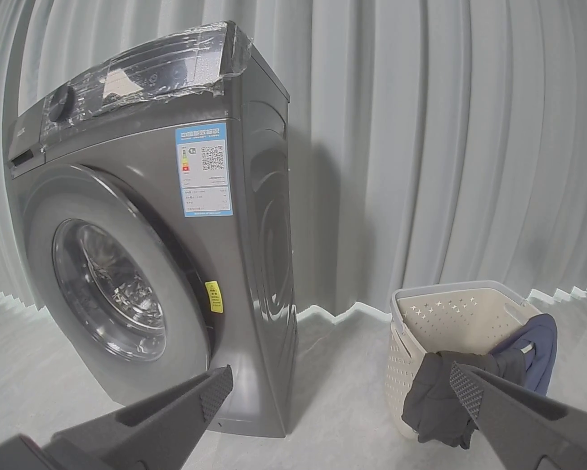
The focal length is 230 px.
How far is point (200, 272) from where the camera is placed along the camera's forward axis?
0.33 meters

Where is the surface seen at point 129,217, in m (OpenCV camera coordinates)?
(-0.206, -0.024, 0.269)

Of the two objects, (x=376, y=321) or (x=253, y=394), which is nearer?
(x=253, y=394)

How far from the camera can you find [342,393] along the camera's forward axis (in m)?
0.62

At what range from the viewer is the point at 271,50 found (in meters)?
0.66

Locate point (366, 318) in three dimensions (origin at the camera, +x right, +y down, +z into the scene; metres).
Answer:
(0.317, 0.367, 0.957)

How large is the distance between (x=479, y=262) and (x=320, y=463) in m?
0.94

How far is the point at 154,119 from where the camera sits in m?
0.26

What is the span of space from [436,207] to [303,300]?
650 mm

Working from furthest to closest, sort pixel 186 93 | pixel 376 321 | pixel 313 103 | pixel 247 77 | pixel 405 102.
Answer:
pixel 376 321
pixel 313 103
pixel 405 102
pixel 247 77
pixel 186 93

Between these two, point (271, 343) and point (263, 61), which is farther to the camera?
point (271, 343)

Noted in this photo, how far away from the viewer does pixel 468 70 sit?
1.880 feet

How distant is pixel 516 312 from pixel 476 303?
0.13m

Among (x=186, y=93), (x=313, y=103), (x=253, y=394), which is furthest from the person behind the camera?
(x=313, y=103)

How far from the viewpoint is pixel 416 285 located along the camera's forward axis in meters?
0.90

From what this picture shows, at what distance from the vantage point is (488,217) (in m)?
0.73

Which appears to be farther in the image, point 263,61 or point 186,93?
point 263,61

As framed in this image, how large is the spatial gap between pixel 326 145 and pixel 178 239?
602mm

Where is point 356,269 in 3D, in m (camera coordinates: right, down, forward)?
(0.256, 0.143, 0.929)

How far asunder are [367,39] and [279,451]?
4.197 ft

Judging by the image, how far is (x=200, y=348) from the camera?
1.063 ft

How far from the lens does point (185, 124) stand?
0.26m

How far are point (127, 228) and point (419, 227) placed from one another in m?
0.91
